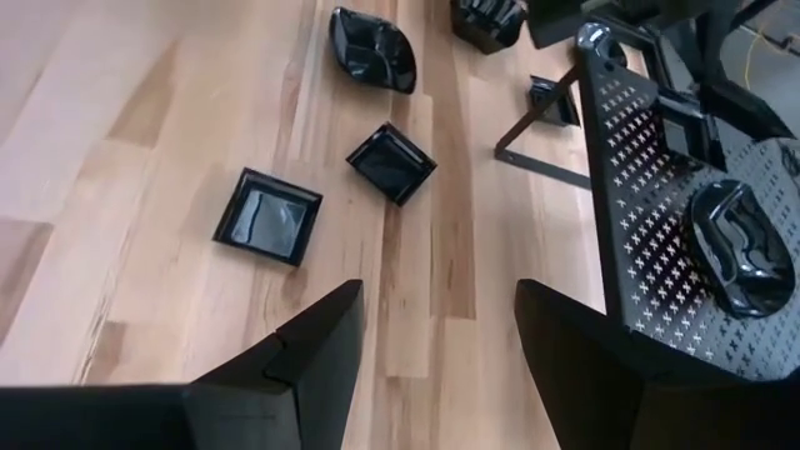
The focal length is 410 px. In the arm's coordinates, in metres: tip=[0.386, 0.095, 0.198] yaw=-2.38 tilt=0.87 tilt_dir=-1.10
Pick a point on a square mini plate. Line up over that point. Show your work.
Square mini plate: pixel (265, 226)
Going straight down, the gripper lands at: (328, 375)
Error right in the image ≈ -0.058 m
Error up in the image ≈ 0.098 m
Image right, in the arm's axes = (cos(yaw), sin(yaw)) = (cos(-2.38), sin(-2.38)) = (-0.724, -0.690)
Image up, in the arm's axes = (-sin(yaw), cos(yaw)) = (0.690, -0.724)
Move = error right * image right + error up * image up = -0.058 * (-0.724, -0.690) + 0.098 * (0.690, -0.724) = (0.110, -0.031) m
Goal = tip + move = (0.386, 0.095) + (0.110, -0.031) = (0.496, 0.064) m
Distance to move = sqrt(0.110^2 + (-0.031)^2) = 0.114 m
Lined up before moving (within 0.02 m)? 0.114 >= 0.02, so no
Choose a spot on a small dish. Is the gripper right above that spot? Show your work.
Small dish: pixel (740, 248)
Going straight down, the gripper lands at: (328, 375)
Error right in the image ≈ 0.226 m
Error up in the image ≈ 0.066 m
Image right, in the arm's axes = (cos(yaw), sin(yaw)) = (cos(-2.38), sin(-2.38)) = (-0.724, -0.690)
Image up, in the arm's axes = (-sin(yaw), cos(yaw)) = (0.690, -0.724)
Move = error right * image right + error up * image up = 0.226 * (-0.724, -0.690) + 0.066 * (0.690, -0.724) = (-0.118, -0.204) m
Goal = tip + move = (0.386, 0.095) + (-0.118, -0.204) = (0.268, -0.109) m
Distance to move = sqrt((-0.118)^2 + (-0.204)^2) = 0.236 m
Lined up (within 0.02 m)? 0.236 >= 0.02, so no
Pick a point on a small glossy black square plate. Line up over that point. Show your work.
Small glossy black square plate: pixel (559, 116)
Going straight down, the gripper lands at: (328, 375)
Error right in the image ≈ 0.242 m
Error up in the image ≈ 0.294 m
Image right, in the arm's axes = (cos(yaw), sin(yaw)) = (cos(-2.38), sin(-2.38)) = (-0.724, -0.690)
Image up, in the arm's axes = (-sin(yaw), cos(yaw)) = (0.690, -0.724)
Move = error right * image right + error up * image up = 0.242 * (-0.724, -0.690) + 0.294 * (0.690, -0.724) = (0.028, -0.380) m
Goal = tip + move = (0.386, 0.095) + (0.028, -0.380) = (0.414, -0.285) m
Distance to move = sqrt(0.028^2 + (-0.380)^2) = 0.381 m
Lined up before moving (within 0.02 m)? 0.381 >= 0.02, so no
